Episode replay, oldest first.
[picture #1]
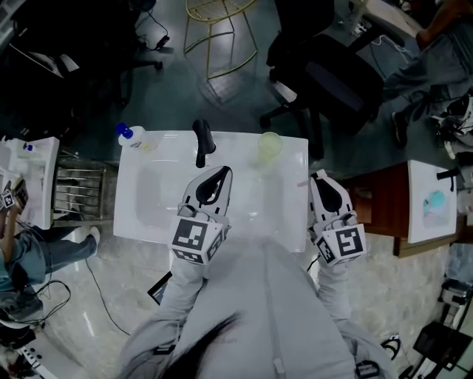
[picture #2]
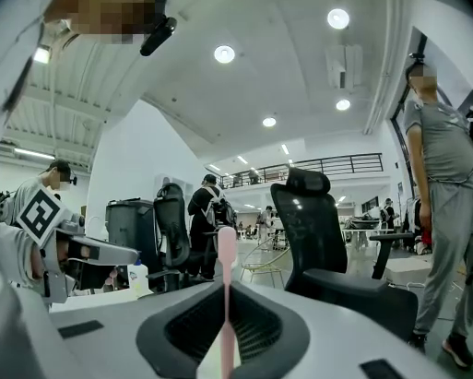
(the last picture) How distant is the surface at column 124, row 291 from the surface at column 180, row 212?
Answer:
74 cm
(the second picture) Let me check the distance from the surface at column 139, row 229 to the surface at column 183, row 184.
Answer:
199 cm
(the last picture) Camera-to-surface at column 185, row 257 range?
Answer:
104 cm
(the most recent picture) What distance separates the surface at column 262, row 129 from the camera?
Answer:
624 cm
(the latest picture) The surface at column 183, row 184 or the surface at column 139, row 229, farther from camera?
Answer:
the surface at column 183, row 184
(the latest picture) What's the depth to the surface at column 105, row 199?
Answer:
136 cm
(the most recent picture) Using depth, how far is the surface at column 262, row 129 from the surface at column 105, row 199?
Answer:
634 cm
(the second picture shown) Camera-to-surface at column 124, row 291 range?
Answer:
39 cm
